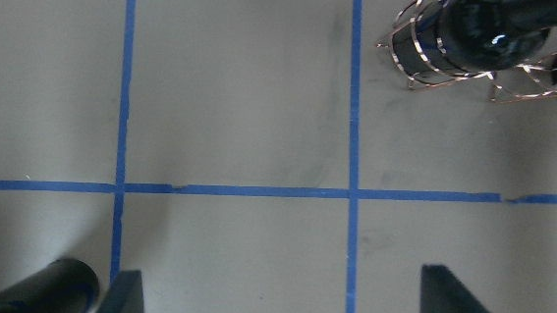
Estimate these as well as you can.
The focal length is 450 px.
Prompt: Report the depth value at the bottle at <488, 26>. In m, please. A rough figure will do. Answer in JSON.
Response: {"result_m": 0.30}

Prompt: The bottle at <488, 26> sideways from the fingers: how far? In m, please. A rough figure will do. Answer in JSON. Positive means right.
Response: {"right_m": 0.15}

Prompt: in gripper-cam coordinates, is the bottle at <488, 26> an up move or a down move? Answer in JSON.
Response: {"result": "up"}

